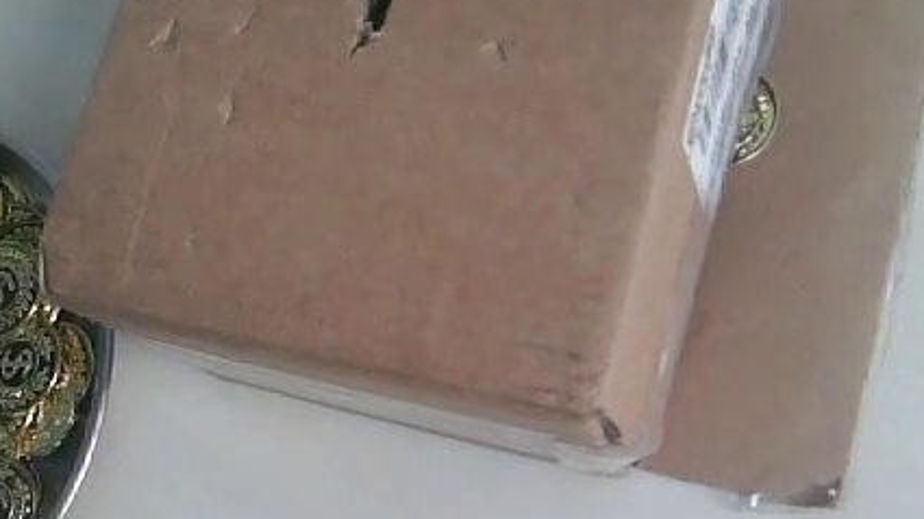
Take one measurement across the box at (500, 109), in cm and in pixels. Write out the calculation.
Physical size: about 14.4 cm
Opposite edges: (122, 10), (723, 168)
Size in pixels = sqrt((723 - 122)^2 + (168 - 10)^2) = 621 px
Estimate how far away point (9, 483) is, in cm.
34.0
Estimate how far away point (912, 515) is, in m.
0.278
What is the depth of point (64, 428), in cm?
34.0
